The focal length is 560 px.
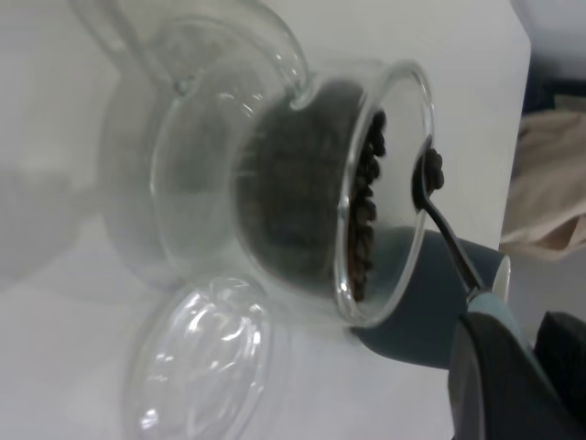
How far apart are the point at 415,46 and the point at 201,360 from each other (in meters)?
0.279

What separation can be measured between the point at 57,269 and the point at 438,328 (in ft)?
0.815

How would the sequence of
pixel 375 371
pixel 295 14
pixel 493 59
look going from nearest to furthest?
pixel 295 14
pixel 375 371
pixel 493 59

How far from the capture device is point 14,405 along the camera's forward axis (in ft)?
0.549

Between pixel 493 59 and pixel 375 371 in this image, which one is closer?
pixel 375 371

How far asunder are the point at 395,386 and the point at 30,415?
15.07 inches

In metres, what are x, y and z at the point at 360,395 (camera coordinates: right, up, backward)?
(0.046, -0.129, -0.430)

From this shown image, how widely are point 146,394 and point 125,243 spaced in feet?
0.206

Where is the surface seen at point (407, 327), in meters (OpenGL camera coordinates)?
(0.070, -0.066, -0.363)

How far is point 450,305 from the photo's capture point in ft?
1.152

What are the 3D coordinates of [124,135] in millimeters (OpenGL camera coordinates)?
(-58, 30, -187)

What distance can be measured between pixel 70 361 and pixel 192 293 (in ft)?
0.190

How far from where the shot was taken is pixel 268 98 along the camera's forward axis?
0.254 m

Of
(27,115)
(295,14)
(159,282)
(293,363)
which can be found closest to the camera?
(27,115)

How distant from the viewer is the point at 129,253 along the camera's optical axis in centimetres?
19.7

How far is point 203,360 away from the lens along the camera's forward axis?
0.245 m

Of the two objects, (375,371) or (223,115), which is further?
(375,371)

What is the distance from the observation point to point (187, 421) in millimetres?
242

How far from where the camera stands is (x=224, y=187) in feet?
0.778

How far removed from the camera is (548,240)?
1281 millimetres

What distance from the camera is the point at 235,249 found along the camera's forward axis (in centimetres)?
25.1

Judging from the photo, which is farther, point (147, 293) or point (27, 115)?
point (147, 293)

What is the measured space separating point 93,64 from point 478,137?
0.523 meters
